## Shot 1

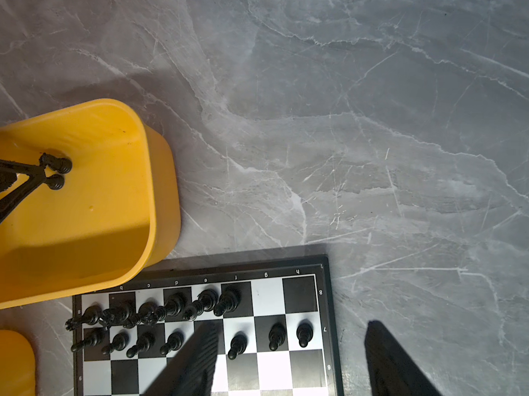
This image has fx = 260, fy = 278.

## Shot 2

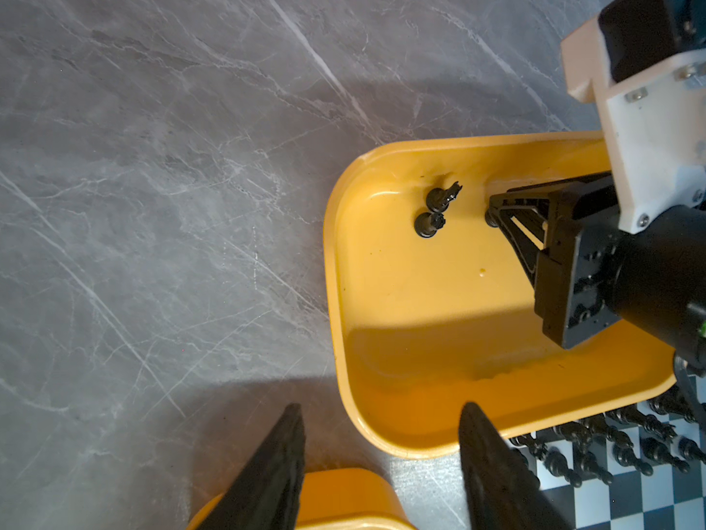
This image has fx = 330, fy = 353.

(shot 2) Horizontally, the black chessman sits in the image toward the right.
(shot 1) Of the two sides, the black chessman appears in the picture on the left.
